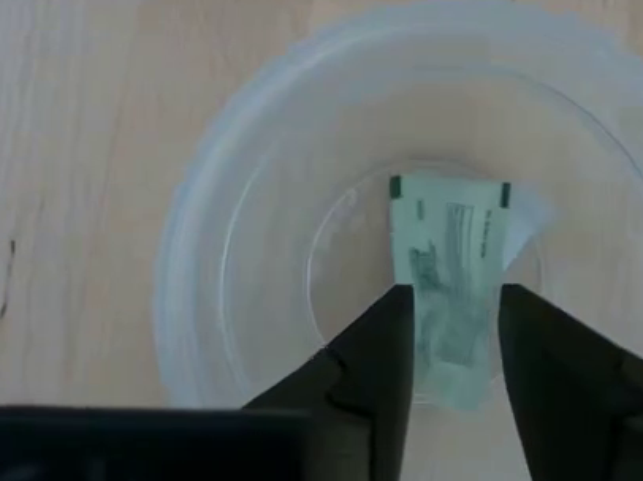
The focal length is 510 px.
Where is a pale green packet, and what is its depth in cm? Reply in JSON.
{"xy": [447, 211], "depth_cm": 13.1}
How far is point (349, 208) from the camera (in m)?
0.140
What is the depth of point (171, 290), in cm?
8.2
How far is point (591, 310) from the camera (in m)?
0.145
